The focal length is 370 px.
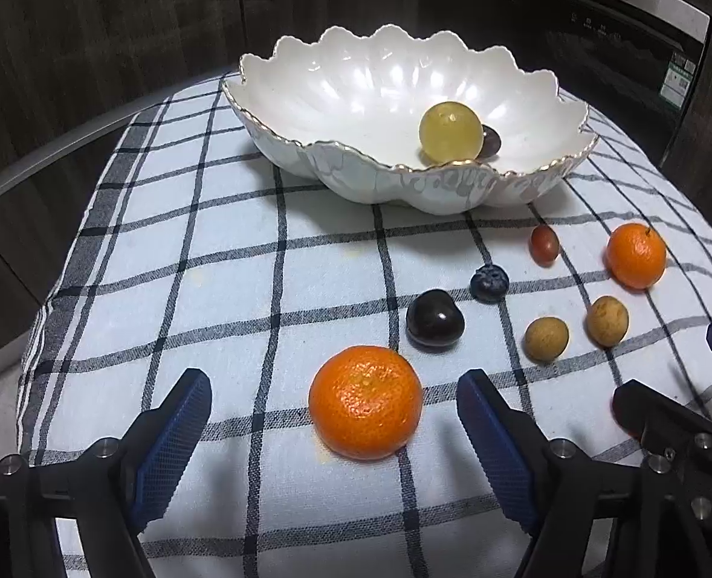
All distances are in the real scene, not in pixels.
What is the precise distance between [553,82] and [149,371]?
0.377 metres

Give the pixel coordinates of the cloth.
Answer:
(217, 257)

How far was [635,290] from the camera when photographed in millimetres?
199

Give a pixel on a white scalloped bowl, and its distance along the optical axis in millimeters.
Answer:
(338,106), 318 millimeters

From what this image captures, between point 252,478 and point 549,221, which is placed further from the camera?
point 549,221

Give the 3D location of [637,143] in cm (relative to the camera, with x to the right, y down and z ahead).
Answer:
(48.3, -23.7, 45.7)

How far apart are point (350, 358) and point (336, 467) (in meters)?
0.047

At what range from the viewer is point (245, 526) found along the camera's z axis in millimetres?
120

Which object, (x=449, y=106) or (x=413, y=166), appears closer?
(x=449, y=106)

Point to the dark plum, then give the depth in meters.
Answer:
(435, 319), 0.165 meters

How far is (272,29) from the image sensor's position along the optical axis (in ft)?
1.795

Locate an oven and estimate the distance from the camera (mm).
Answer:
(568, 40), 448 mm

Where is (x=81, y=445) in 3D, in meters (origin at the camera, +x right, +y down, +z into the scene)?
(-0.128, 0.077, 0.129)

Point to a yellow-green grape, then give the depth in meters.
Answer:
(450,131), 0.232 meters

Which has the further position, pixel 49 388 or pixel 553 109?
pixel 553 109

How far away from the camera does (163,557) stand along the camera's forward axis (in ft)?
0.348

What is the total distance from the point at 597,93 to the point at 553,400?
589 millimetres

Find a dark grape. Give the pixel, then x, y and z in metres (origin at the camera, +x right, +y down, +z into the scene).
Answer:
(491,141), at (0.107, -0.114, 0.260)

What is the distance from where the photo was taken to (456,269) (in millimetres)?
209

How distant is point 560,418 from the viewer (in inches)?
5.92

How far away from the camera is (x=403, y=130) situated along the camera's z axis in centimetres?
29.7

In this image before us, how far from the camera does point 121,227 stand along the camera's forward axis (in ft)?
0.719

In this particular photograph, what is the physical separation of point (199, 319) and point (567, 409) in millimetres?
191
